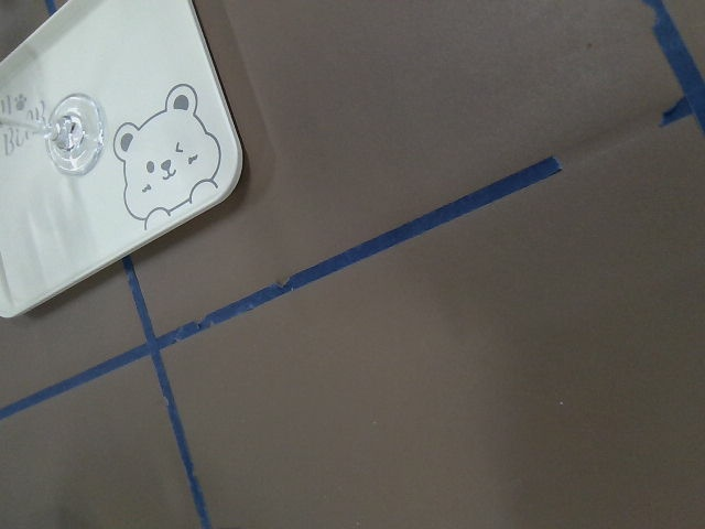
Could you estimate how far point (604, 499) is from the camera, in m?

Maybe 0.275 m.

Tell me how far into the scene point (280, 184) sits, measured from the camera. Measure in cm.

Somewhere near 35.9 cm.

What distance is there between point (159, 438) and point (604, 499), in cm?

The distance is about 31.9 cm.

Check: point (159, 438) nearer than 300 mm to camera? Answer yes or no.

no

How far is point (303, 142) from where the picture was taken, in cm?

35.1 cm or so.

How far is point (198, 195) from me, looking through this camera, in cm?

38.5 cm or so.

